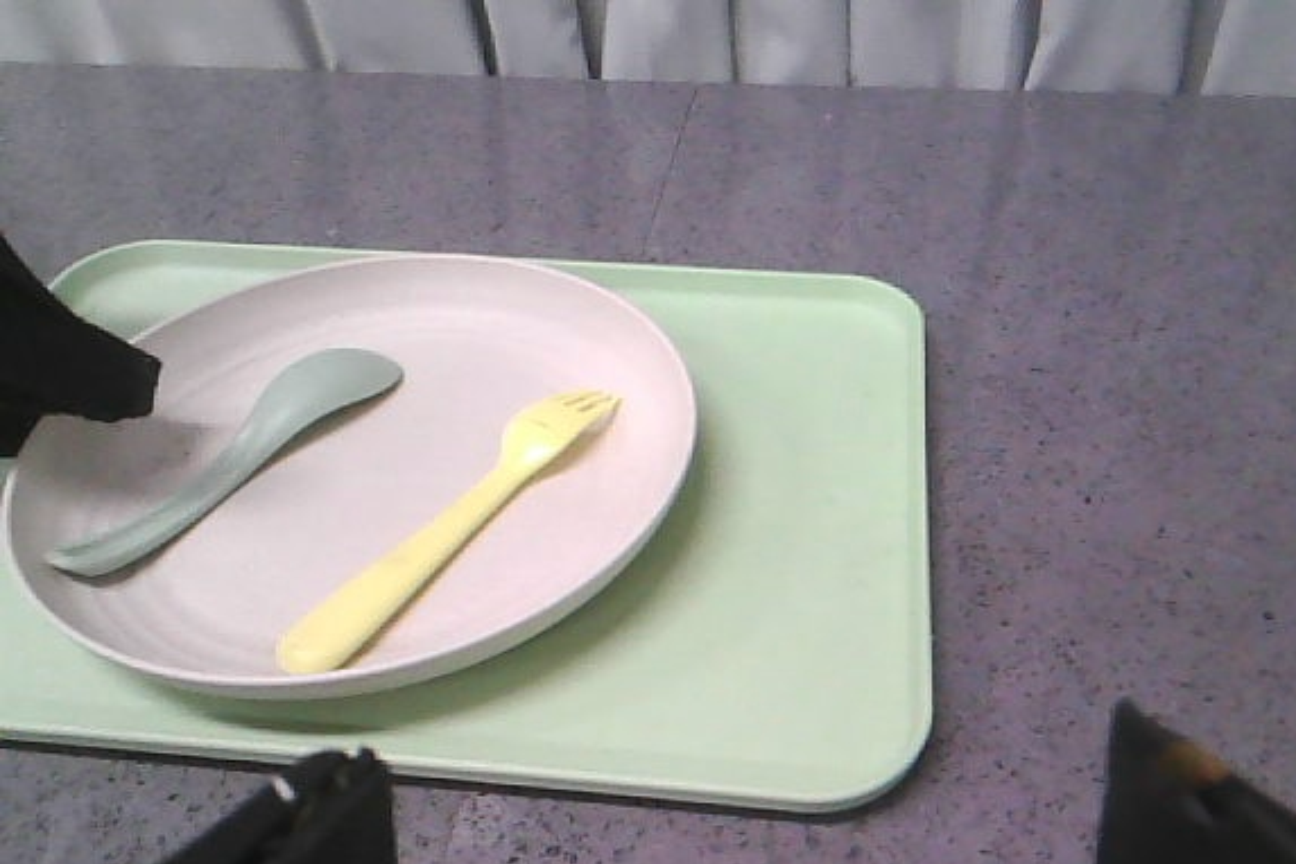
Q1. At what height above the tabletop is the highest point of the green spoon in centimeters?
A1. about 2.0 centimeters

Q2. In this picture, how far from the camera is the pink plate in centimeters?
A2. about 45.3 centimeters

